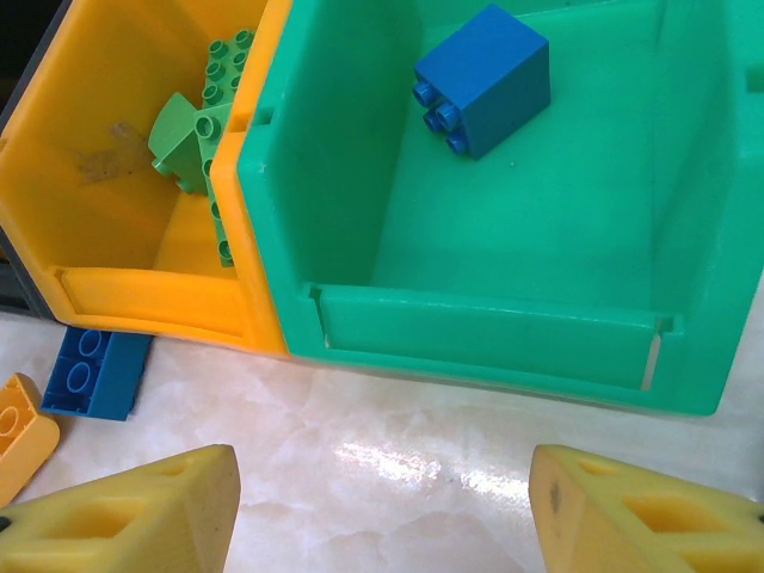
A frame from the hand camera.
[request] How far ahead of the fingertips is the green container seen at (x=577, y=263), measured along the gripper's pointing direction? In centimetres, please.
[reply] 8 centimetres along the approach axis.
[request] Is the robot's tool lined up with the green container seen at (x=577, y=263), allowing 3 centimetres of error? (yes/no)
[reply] No.
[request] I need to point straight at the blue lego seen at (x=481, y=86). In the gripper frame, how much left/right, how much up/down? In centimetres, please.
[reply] The gripper should go 3 centimetres to the right and 7 centimetres up.
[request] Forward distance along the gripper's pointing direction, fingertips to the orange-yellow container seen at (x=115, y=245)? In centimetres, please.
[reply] Still 13 centimetres.
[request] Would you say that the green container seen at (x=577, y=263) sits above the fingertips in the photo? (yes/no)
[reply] Yes.
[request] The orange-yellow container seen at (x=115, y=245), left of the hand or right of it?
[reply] The orange-yellow container seen at (x=115, y=245)? left.
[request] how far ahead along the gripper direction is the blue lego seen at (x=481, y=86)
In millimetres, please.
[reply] Around 110 millimetres forward.
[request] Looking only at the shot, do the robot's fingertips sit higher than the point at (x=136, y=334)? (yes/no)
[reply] No.
